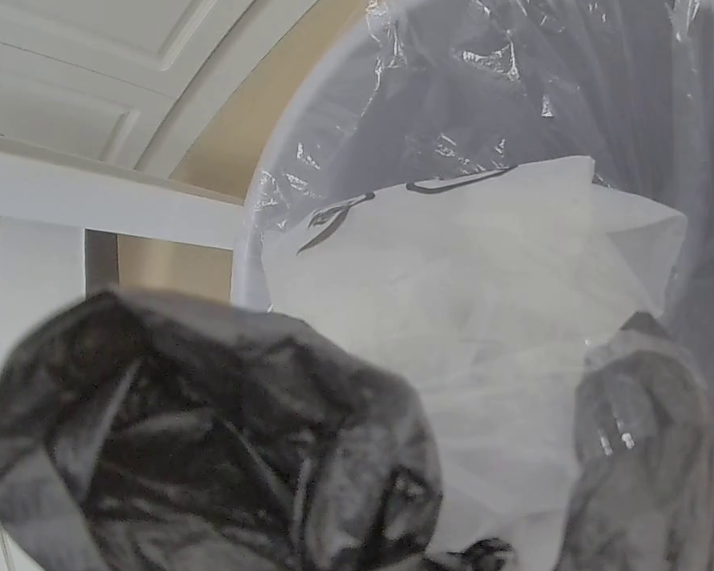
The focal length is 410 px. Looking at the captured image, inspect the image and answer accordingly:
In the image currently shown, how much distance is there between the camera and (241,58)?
669 mm

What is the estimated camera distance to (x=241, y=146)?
70.0cm

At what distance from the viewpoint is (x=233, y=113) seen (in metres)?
0.735

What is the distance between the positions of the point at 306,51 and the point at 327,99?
525mm

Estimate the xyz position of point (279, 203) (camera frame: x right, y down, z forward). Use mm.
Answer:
(-34, -35, 180)

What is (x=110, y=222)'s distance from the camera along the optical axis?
0.610ft

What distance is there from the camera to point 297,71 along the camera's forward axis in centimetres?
60.7

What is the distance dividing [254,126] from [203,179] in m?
0.175

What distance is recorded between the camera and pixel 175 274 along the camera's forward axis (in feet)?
2.800

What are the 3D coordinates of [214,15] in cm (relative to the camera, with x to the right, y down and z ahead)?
(-23.4, -39.9, 56.8)

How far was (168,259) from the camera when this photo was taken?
0.886m

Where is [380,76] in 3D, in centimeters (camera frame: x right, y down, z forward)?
(0.6, -8.1, 15.3)

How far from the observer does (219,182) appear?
2.447 ft

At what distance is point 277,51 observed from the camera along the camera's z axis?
656 millimetres
